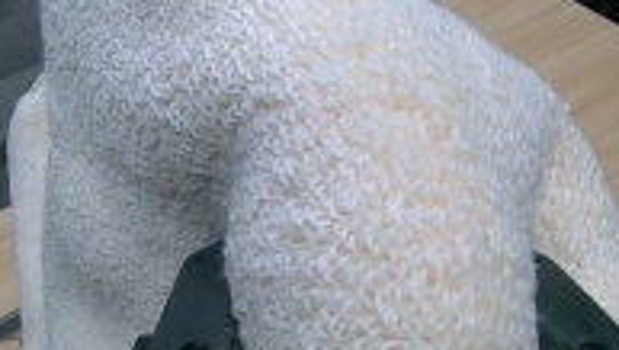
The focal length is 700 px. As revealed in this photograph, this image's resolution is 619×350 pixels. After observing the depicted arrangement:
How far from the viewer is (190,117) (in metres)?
0.10

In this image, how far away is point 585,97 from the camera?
23.66 inches

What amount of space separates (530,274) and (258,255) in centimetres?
3.4

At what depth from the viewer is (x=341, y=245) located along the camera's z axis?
79 mm

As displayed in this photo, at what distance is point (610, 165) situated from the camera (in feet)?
1.79

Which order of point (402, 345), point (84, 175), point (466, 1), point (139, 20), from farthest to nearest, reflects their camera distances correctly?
1. point (466, 1)
2. point (84, 175)
3. point (139, 20)
4. point (402, 345)

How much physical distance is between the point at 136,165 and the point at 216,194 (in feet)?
0.06

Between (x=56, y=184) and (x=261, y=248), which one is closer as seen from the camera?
(x=261, y=248)

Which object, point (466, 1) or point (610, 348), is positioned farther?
point (466, 1)

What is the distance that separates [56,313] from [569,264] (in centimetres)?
10.2

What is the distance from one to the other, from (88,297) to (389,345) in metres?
0.08

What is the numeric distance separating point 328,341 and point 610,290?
6.1 cm

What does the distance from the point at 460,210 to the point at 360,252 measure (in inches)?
0.52

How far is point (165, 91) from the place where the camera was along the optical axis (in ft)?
0.32

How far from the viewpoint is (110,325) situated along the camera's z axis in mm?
128

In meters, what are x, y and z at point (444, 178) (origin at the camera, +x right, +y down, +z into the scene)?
(0.016, 0.001, 0.084)

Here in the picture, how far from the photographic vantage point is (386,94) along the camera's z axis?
88 mm

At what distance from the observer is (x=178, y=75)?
0.314ft

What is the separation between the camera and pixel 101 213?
0.12 metres

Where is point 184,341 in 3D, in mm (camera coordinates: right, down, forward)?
(-14, 19, 76)

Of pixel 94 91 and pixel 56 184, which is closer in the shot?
pixel 94 91

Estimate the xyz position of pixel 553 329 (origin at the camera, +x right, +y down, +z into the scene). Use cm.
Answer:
(2.8, 1.8, 8.0)

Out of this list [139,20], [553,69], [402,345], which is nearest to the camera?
[402,345]
